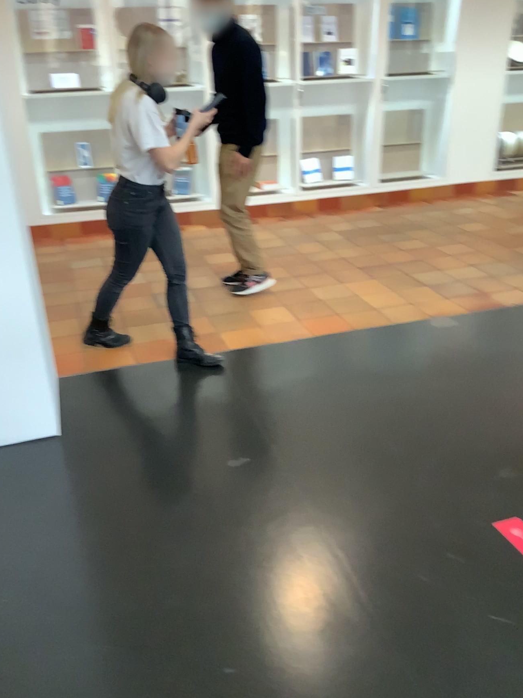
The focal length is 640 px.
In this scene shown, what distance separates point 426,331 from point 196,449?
5.39 ft

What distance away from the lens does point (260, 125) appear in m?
3.72

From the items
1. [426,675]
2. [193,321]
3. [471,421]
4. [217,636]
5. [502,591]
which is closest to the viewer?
[426,675]

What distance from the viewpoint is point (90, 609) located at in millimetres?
1855

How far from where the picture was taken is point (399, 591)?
190 centimetres

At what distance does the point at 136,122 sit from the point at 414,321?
190 cm

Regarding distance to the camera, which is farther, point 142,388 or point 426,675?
point 142,388

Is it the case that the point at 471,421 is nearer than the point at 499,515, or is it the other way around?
the point at 499,515

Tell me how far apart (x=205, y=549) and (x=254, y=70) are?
2711mm

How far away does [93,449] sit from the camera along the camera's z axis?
261cm

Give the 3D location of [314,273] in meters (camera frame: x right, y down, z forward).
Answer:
(0.38, -0.54, 4.59)

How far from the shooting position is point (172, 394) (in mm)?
3022

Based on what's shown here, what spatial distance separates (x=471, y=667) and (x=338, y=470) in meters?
0.91

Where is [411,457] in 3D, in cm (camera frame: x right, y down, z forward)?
(59, 43, 252)

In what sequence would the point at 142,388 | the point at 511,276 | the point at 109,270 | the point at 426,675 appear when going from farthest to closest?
1. the point at 511,276
2. the point at 109,270
3. the point at 142,388
4. the point at 426,675

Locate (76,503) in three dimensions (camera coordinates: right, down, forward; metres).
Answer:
(-0.67, 0.56, 2.30)

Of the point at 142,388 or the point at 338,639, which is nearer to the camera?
the point at 338,639

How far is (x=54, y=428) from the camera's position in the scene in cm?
271

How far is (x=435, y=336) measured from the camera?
11.6 feet

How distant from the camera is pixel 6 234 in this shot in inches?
91.0

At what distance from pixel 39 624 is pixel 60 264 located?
3545mm

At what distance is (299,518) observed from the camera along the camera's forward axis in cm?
221

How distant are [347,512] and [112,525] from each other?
0.82 m
